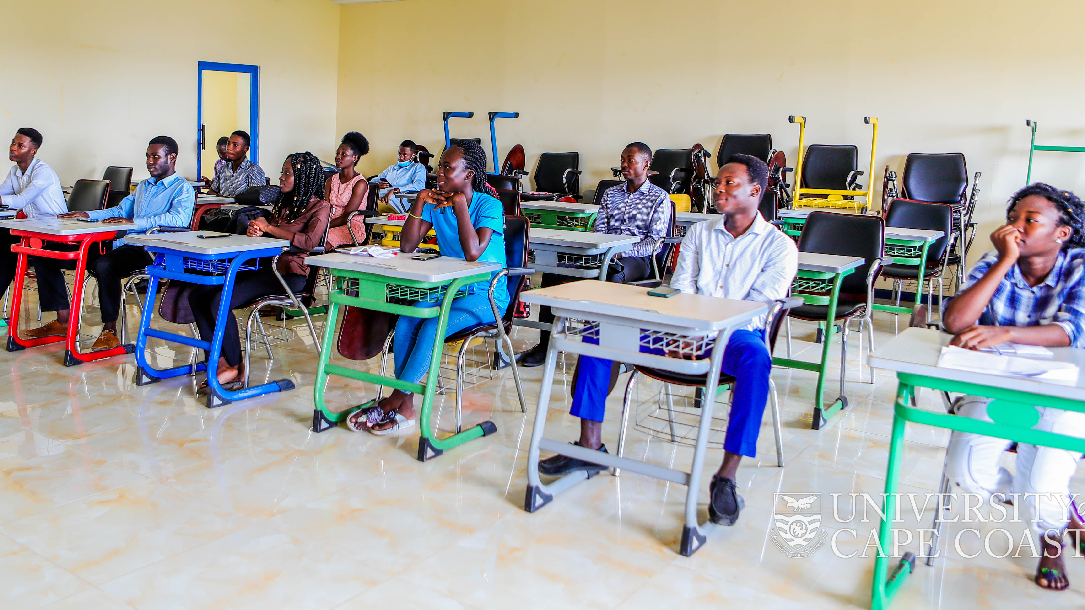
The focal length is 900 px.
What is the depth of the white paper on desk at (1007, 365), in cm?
208.4
